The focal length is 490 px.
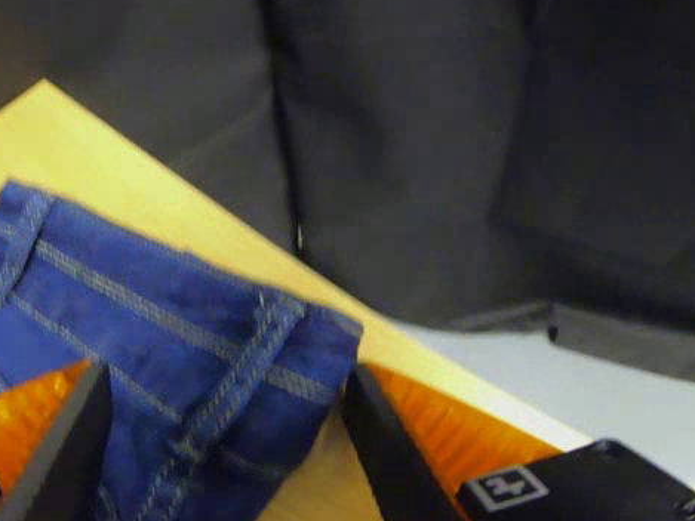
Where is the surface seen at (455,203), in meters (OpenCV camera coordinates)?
(0.136, -0.075, 0.578)

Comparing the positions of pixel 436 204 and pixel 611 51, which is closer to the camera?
pixel 611 51

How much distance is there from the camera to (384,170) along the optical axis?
555 mm

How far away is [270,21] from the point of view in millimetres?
437

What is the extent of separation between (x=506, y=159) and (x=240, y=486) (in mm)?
463

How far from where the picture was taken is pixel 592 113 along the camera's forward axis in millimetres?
400

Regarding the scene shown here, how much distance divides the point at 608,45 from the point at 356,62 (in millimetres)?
253

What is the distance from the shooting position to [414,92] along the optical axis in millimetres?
451

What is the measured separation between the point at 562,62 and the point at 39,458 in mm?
462

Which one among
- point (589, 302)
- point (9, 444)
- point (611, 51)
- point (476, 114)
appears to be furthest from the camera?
point (589, 302)

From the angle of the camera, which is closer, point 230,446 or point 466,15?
point 230,446

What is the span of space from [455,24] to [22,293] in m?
0.408

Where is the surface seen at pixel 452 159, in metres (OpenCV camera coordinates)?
(0.122, -0.123, 0.517)

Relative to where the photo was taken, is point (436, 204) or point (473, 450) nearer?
point (473, 450)

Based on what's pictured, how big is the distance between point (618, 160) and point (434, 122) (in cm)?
20.7

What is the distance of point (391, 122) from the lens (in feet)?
1.610

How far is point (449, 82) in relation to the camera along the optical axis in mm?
430

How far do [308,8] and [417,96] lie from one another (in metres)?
0.149

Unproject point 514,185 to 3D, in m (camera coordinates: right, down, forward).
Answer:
(0.199, -0.089, 0.527)

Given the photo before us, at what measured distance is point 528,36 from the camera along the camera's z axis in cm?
36.1

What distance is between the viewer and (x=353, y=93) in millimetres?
475

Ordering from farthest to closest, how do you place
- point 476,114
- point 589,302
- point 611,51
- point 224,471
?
point 589,302, point 476,114, point 611,51, point 224,471

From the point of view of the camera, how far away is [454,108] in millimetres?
457
